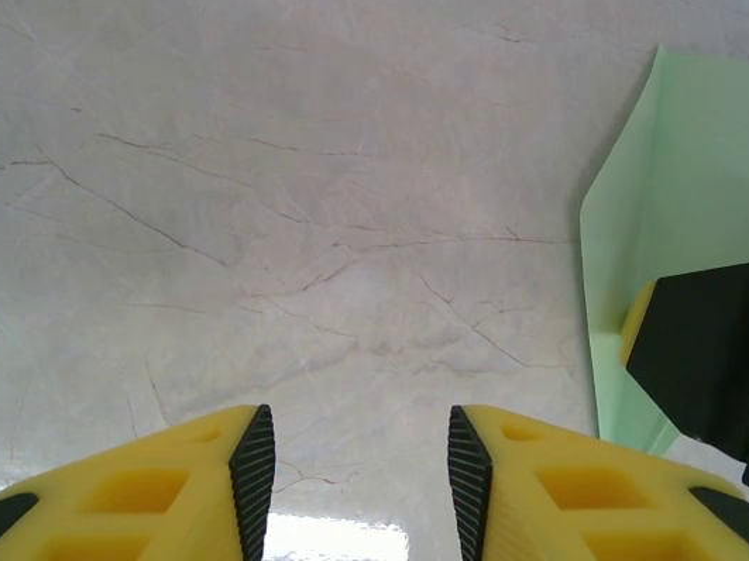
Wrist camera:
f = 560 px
Query: Relative to where the hand is now, is the pale green paper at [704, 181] left or right?
Result: right
Query: how far ahead of the gripper tips is the pale green paper along its axis
Give it in cm. Leave out the unit.
Result: 17.4
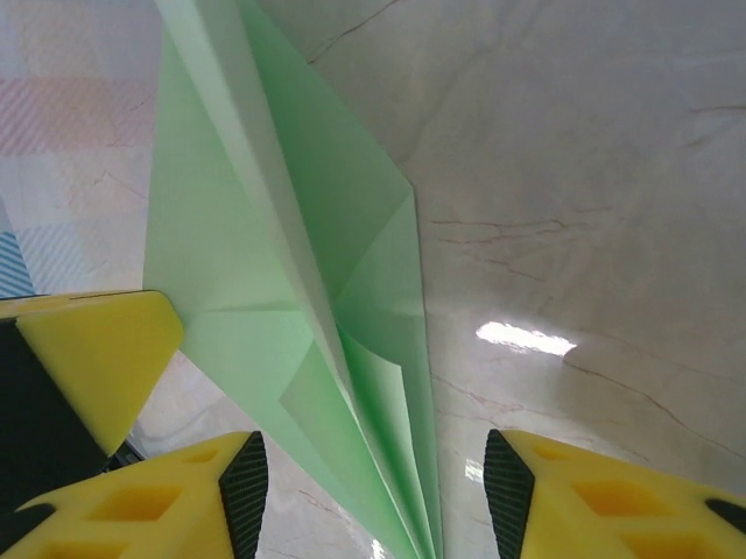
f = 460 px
Query: Relative to where the hand is now, is the paper at [241, 204] left or right?
Result: left
Query: how far ahead of the gripper tips is the paper at [241, 204] along its axis
Give it in cm. Leave out the unit.
Result: 6.3
